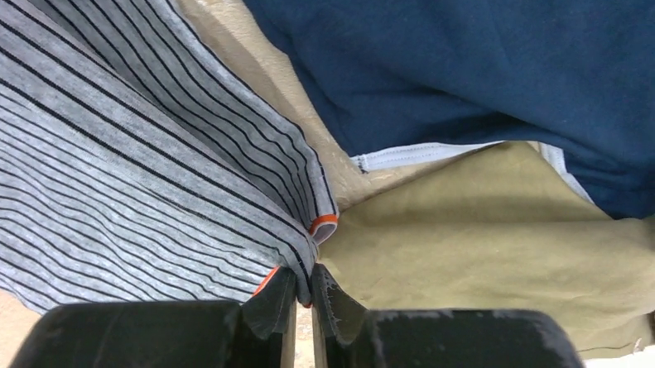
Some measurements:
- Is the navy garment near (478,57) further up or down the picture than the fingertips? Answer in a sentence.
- In the picture, the navy garment near (478,57) appears further up.
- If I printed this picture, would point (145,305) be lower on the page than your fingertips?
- Yes.
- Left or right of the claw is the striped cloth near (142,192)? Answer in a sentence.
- To grasp the striped cloth near (142,192), the jaws have to slide left.
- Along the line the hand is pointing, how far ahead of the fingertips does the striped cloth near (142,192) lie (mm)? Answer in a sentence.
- The gripper's remaining advance to be level with the striped cloth near (142,192) is 18 mm.
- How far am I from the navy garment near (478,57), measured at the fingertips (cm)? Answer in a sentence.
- From the fingertips, the distance to the navy garment near (478,57) comes to 10.6 cm.
